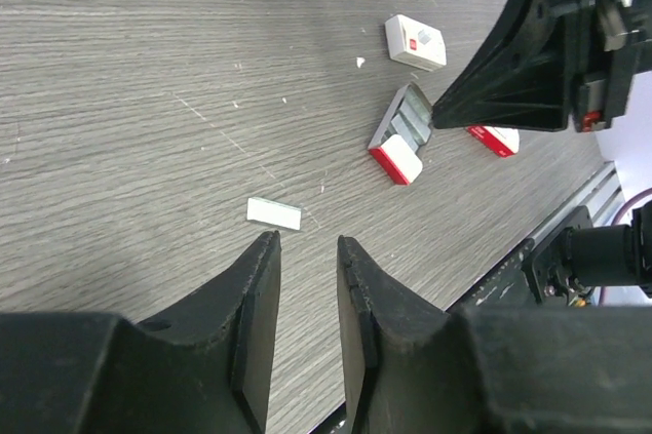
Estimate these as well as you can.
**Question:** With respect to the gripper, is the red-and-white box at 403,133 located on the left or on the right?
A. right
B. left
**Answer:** A. right

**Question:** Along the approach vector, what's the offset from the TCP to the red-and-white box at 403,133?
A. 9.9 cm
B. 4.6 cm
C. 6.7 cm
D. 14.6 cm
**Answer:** D. 14.6 cm

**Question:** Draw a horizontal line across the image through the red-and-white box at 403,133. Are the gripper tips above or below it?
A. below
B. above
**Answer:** A. below

